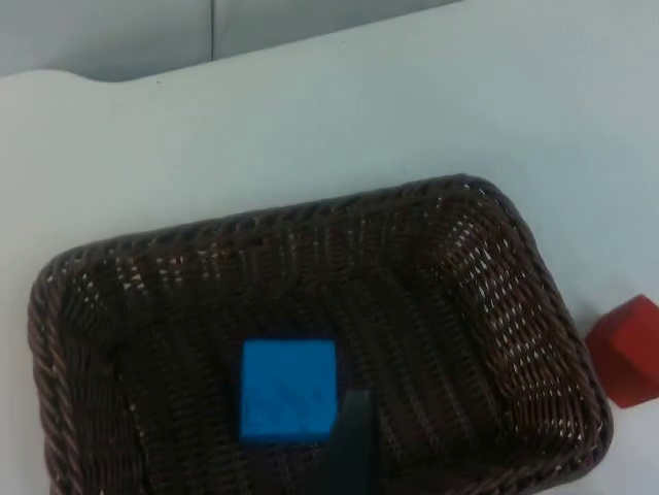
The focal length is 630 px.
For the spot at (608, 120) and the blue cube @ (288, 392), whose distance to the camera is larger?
I think the spot at (608, 120).
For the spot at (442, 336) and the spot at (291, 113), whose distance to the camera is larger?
I think the spot at (291, 113).
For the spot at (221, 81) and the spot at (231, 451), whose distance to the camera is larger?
I think the spot at (221, 81).
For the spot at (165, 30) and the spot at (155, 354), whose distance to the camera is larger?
I think the spot at (165, 30).
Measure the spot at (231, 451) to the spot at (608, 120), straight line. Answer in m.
I get 0.415 m.
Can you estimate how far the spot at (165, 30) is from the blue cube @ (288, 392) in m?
Roughly 0.310 m.
